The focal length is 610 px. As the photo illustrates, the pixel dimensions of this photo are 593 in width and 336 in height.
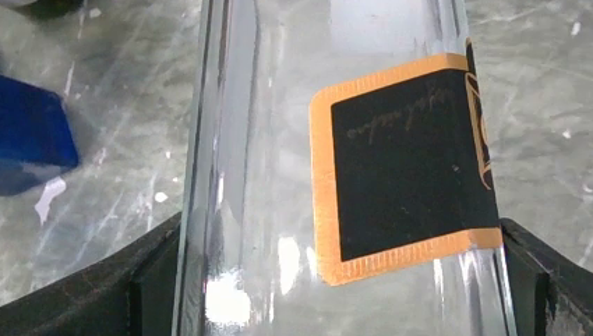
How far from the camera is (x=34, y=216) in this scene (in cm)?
44.5

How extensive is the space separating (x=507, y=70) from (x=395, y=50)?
0.265m

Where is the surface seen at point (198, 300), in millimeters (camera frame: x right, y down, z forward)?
(-18, 25, 118)

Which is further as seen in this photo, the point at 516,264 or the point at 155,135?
the point at 155,135

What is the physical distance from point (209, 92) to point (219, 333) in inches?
2.04

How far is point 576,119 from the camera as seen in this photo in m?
0.352

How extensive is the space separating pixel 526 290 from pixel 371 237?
0.105ft

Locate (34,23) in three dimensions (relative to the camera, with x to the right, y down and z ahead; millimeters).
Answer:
(-187, -105, 460)

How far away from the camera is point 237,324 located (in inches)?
4.48

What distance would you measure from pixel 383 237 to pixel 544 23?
30.5 cm

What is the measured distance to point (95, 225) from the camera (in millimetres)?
432

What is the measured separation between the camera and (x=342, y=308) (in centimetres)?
11.0

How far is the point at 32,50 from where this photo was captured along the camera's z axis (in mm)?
458

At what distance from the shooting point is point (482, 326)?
4.15 inches

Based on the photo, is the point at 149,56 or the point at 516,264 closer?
the point at 516,264

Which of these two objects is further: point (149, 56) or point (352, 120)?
point (149, 56)

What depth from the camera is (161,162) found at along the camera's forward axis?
424mm

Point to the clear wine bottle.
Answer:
(353,103)
